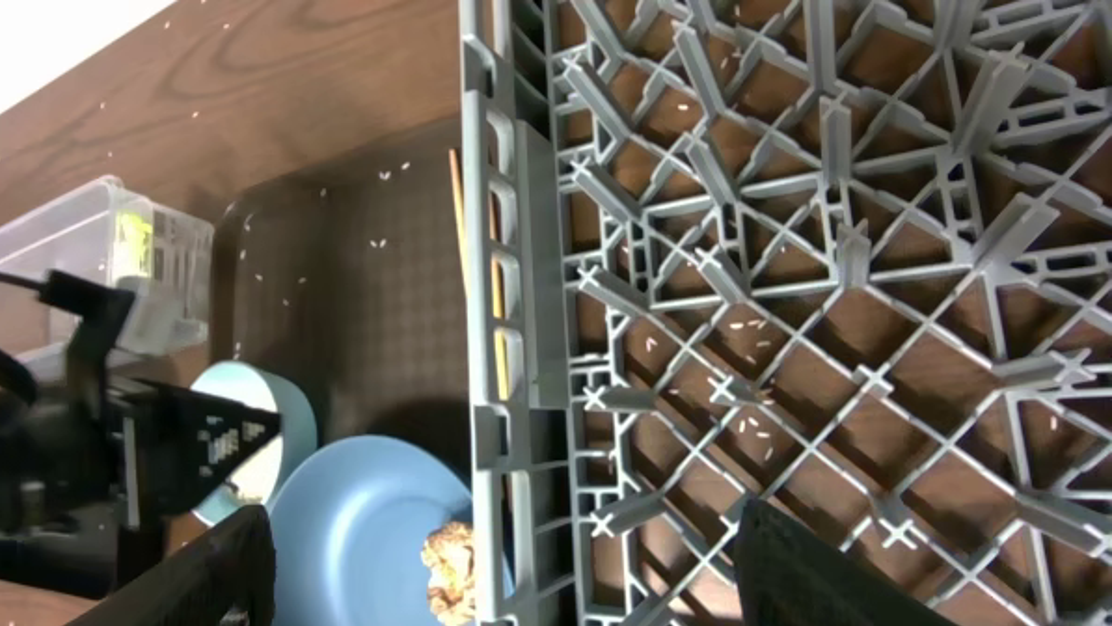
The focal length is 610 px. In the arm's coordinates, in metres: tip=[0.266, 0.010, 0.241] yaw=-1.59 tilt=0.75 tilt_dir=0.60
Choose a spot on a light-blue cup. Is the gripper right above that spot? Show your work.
Light-blue cup: at (231, 381)
Where the gripper would land: (742, 470)
Error right in the picture ≈ -0.347 m
Error up in the picture ≈ 0.053 m
Picture right, in the arm's axes = (cos(yaw), sin(yaw)) = (cos(-1.59), sin(-1.59)) = (-0.019, -1.000)
Picture up, in the arm's axes = (-sin(yaw), cos(yaw)) = (1.000, -0.019)
Move = error right × picture right + error up × picture up = -0.347 × (-0.019, -1.000) + 0.053 × (1.000, -0.019) = (0.060, 0.346) m
Target = tip + move = (0.266, 0.010) + (0.060, 0.346) = (0.326, 0.356) m
Length of the move = √(0.060² + 0.346²) = 0.351 m
Lined up (within 0.02 m)? 0.351 ≥ 0.02, so no
